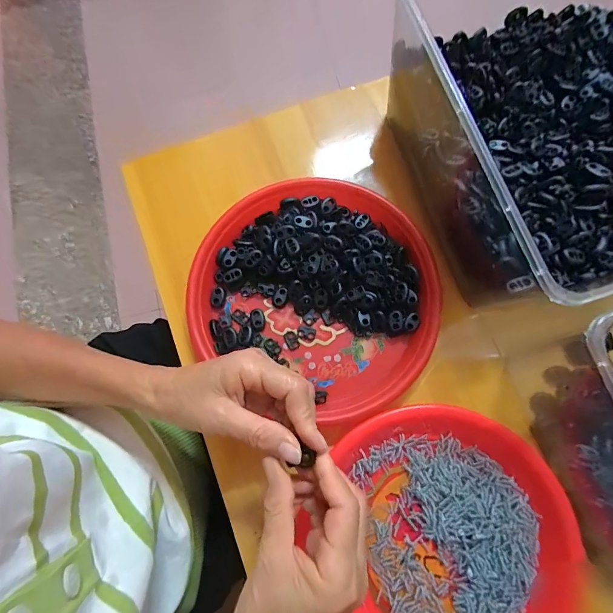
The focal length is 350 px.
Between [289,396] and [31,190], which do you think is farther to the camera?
[31,190]

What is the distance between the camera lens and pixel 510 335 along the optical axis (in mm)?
337

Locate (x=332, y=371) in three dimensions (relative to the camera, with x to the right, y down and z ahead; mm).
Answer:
(26, 63, 341)

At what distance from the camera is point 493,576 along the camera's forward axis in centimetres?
29.7

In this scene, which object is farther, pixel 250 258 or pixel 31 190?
pixel 31 190

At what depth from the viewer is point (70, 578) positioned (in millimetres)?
212

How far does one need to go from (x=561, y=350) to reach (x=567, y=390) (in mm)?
38

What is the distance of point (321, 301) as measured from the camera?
0.346m

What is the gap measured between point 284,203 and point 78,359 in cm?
23.5

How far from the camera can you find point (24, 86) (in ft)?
3.388

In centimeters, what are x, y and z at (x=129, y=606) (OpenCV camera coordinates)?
(-12.2, 20.6, 23.9)

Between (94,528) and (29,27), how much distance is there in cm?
148.8

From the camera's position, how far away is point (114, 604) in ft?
0.767

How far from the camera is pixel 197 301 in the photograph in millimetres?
350

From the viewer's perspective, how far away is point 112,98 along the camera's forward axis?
155.6 cm

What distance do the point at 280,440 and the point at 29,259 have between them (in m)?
0.994

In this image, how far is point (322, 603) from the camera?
193 mm

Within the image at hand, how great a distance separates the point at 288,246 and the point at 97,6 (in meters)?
1.452

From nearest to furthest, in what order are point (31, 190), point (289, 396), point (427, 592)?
point (289, 396), point (427, 592), point (31, 190)

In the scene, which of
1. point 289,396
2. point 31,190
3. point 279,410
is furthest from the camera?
point 31,190

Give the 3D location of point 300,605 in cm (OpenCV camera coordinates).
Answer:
(-0.3, 16.8, 19.6)

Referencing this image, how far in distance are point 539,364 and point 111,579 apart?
15.48 inches
